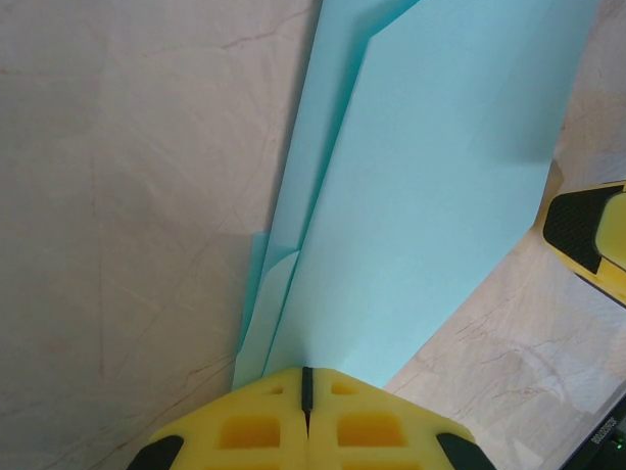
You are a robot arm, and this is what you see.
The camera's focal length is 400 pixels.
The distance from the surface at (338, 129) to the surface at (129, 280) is 45mm.
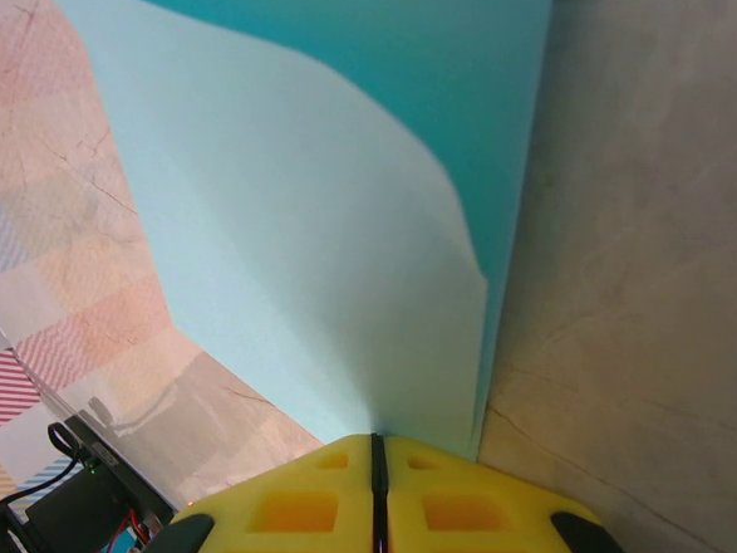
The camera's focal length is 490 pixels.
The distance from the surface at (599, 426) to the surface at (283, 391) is 74mm.
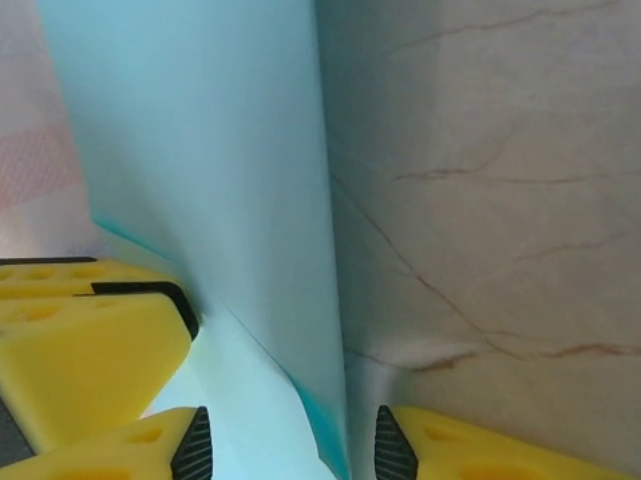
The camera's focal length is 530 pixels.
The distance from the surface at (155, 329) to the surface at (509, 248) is 75mm.
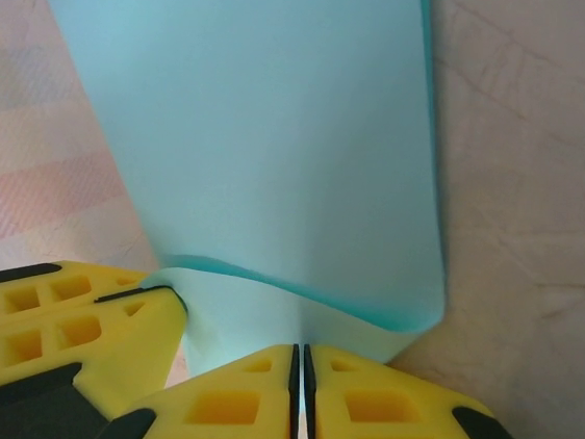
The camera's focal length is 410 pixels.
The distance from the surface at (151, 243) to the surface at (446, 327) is 97mm.
